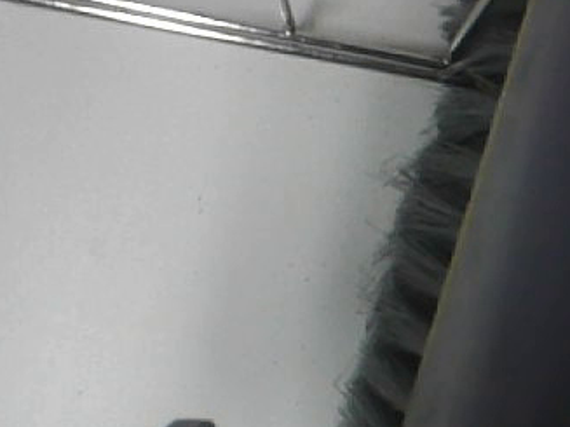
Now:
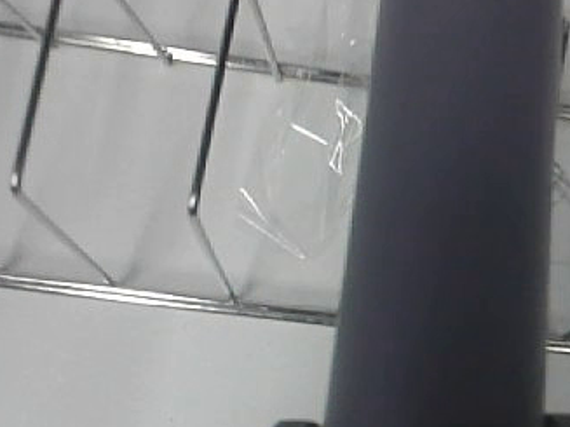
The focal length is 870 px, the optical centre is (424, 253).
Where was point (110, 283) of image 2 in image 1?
out of view
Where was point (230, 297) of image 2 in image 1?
[287, 26]
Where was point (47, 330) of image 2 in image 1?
[23, 58]
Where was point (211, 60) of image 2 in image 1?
out of view
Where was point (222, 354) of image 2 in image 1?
[272, 111]
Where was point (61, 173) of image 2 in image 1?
out of view
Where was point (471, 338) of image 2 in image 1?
moved
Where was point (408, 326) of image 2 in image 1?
moved
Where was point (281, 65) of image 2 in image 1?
out of view
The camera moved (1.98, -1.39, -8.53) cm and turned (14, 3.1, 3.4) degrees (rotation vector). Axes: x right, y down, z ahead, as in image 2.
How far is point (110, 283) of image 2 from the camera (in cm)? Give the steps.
In image 1: out of view, so can't triangulate
Depth ≈ 27.7 cm
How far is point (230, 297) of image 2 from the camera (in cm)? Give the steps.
In image 1: (287, 26)
Lens distortion: small
Without the rotation = (287, 26) rotated by (-14, -3.1, -3.4) degrees = (236, 252)
Parallax in y = 252 − 297 = -45 px
Pixels from centre = 252 − 253 = -1 px
Depth = (focal length × move down − pixels from centre × move ahead) / parallax = (870 × (-1.39) − (-1) × (-8.53)) / (-45) = (-1209.3 − 8.53) / (-45) = -1217.83 / (-45) = 27.1 cm
